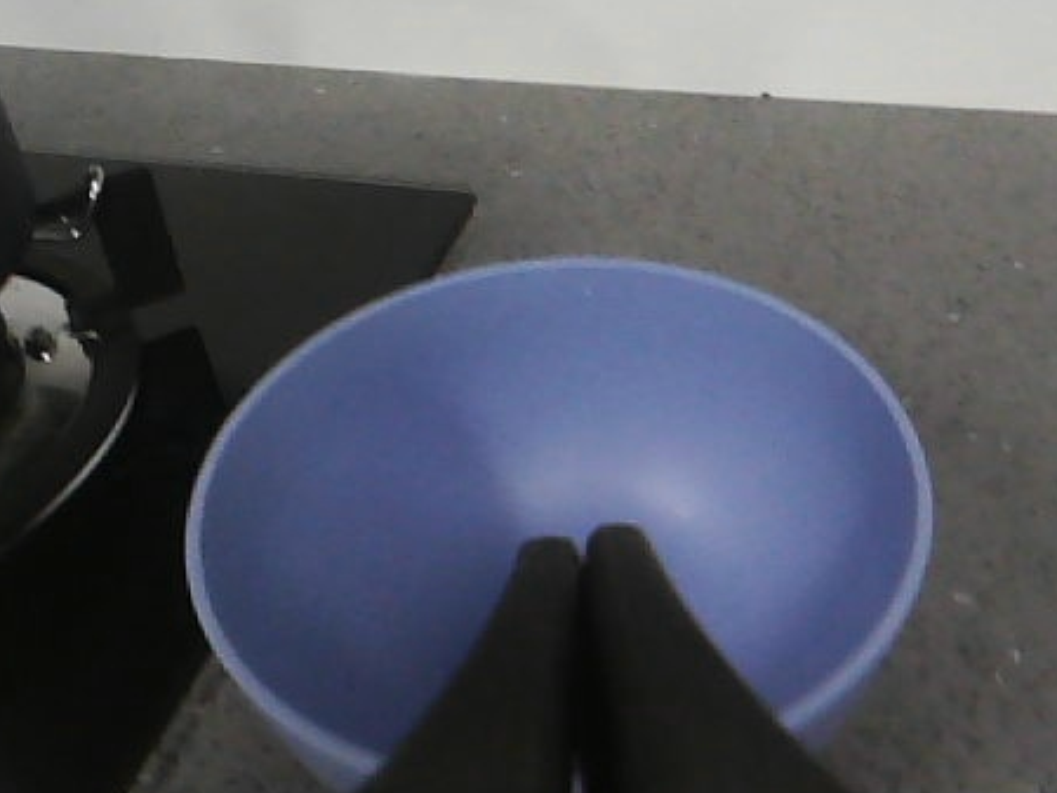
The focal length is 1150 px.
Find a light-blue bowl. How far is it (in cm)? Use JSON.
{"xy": [490, 410], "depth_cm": 29.2}
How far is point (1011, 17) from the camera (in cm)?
48.5
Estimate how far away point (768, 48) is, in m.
0.516
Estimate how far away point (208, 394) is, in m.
0.367
